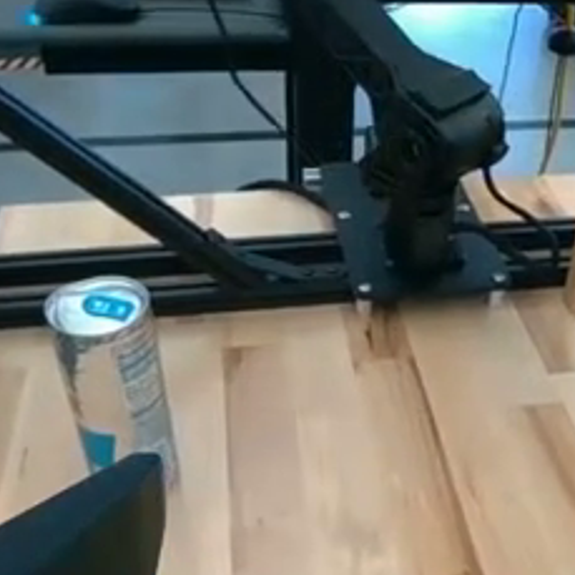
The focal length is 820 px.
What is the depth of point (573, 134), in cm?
272.3
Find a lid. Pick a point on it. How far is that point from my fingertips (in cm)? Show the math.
Where the fingertips would meet: at (427, 480), depth ≈ 10.9 cm
Lid: at (96, 307), depth ≈ 41.4 cm
Forward = object depth − fingertip depth = 41.4 − 10.9 = 30.5 cm
Right of the fingertips ≈ -13.8 cm
Down from the fingertips ≈ -3.6 cm
Total distance = √(forward² + right² + down²) = √(30.5² + (-13.8)² + (-3.6)²) = 33.7 cm
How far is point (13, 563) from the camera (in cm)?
7.3
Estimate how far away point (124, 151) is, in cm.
250.7
